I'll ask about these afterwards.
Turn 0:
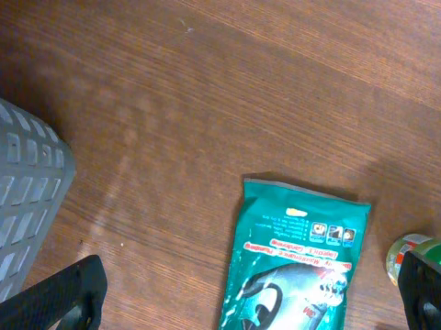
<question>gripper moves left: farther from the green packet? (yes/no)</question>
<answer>Yes.</answer>
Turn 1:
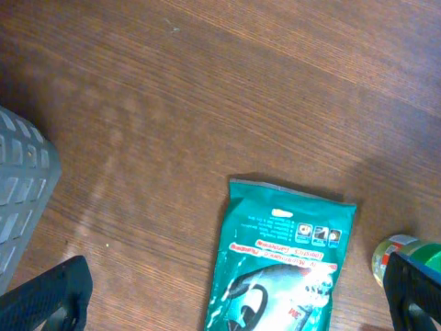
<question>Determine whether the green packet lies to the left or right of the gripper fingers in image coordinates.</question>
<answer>right</answer>
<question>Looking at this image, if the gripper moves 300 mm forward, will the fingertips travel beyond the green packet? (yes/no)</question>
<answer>Yes.</answer>
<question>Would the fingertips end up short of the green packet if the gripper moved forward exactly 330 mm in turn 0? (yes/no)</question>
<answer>No.</answer>
